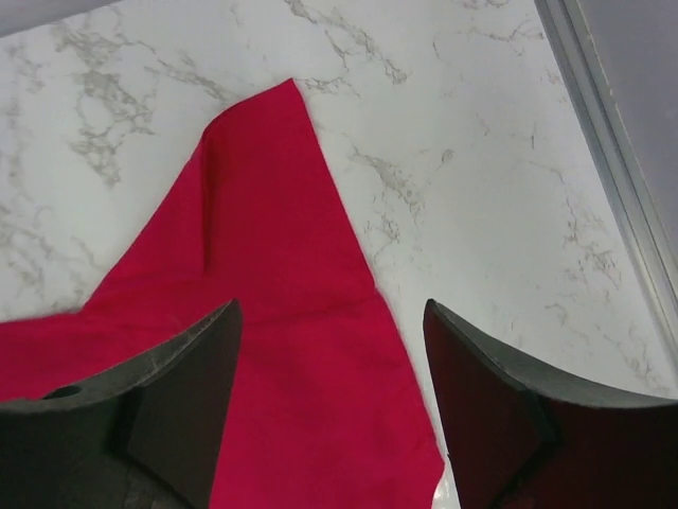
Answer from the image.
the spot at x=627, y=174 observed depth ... 342 millimetres.
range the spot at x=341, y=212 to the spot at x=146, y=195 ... 150 millimetres.
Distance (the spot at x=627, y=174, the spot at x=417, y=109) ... 186 millimetres.
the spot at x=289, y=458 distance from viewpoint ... 306 millimetres.
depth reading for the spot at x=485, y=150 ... 329 millimetres.
